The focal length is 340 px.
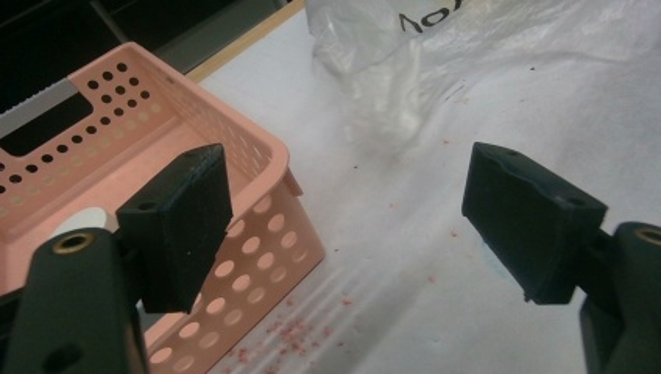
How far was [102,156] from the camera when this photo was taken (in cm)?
33.5

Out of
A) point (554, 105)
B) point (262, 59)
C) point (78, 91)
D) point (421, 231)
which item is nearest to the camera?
point (421, 231)

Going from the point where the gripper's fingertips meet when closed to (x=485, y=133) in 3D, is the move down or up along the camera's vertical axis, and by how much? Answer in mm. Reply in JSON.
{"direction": "up", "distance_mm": 32}

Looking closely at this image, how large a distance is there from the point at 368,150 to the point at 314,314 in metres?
0.122

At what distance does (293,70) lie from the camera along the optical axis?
35.9 cm

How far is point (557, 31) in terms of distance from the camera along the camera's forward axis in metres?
0.266

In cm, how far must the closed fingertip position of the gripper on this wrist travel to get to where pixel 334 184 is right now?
12.9

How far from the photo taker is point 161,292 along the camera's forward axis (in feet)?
0.251

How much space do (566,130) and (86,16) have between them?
5.360ft

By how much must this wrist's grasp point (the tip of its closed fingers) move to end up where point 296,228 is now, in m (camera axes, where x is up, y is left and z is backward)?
(-0.025, 0.022, -0.060)

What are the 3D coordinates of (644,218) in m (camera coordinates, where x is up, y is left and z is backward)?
(-0.015, -0.150, -0.161)

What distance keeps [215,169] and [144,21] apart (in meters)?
1.686

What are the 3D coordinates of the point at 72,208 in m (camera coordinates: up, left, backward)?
(-0.019, 0.242, -0.314)

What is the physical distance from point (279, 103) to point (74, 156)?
0.670ft

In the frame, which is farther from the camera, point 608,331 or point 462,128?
point 462,128

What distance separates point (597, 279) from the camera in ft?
0.224

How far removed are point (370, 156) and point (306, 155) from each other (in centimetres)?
5.2

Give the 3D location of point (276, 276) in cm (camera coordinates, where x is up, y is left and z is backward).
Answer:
(-4.6, 2.8, -17.6)

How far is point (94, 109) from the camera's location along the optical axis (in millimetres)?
319

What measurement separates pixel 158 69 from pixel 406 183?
0.208 meters

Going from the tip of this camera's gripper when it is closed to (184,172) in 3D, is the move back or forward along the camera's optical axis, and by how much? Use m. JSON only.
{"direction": "back", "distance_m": 0.021}

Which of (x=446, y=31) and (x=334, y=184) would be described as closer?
(x=334, y=184)

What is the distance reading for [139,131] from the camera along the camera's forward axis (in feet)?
1.141

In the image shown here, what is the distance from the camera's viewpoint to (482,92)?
249mm

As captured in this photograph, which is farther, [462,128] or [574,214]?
[462,128]

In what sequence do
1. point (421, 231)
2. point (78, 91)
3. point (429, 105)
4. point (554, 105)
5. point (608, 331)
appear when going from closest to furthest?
point (608, 331), point (421, 231), point (554, 105), point (429, 105), point (78, 91)

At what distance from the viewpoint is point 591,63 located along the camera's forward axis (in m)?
0.235
